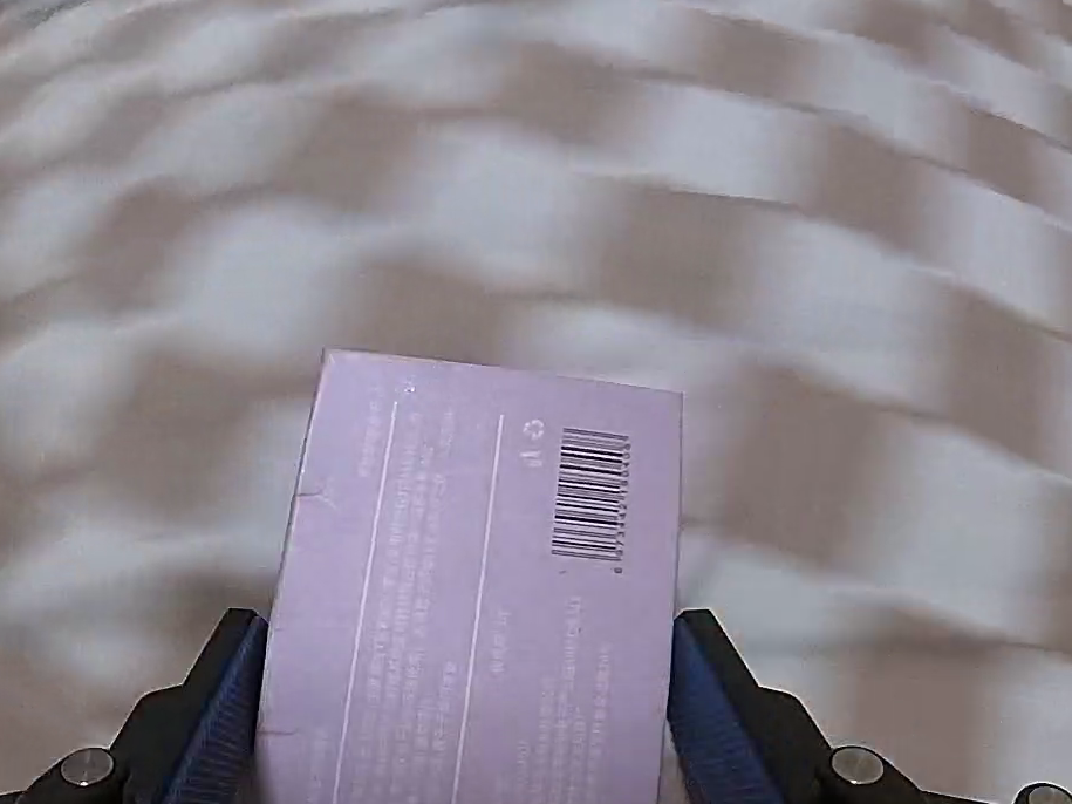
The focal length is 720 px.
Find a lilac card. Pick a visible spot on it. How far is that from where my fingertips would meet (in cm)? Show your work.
Where the fingertips would meet: pixel (476, 635), depth ≈ 12.9 cm
Lilac card: pixel (465, 676), depth ≈ 10.7 cm
Ahead = object depth - fingertip depth = 10.7 - 12.9 = -2.2 cm
Right of the fingertips ≈ -0.2 cm
Down from the fingertips ≈ 0.0 cm
Distance = √(ahead² + right² + down²) = √((-2.2)² + (-0.2)² + 0.0²) = 2.2 cm
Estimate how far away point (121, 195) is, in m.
0.172
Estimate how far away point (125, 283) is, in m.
0.158
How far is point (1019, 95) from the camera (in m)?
0.149
